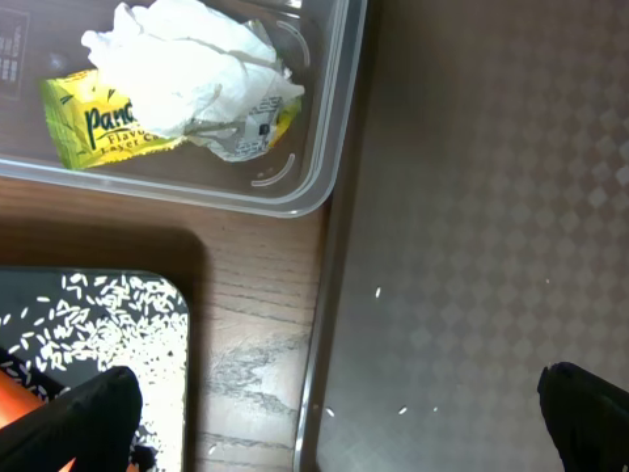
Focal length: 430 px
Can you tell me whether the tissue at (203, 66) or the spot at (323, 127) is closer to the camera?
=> the spot at (323, 127)
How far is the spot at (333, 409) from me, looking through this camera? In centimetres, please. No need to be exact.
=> 27 centimetres or so.
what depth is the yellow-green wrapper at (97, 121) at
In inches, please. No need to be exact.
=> The yellow-green wrapper at (97, 121) sits about 10 inches away.
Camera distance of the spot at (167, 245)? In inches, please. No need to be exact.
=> About 10 inches from the camera.
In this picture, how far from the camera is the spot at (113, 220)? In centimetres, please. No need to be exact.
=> It's about 26 centimetres away.
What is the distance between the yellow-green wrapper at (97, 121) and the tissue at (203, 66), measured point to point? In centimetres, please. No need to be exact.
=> Around 7 centimetres, point to point.
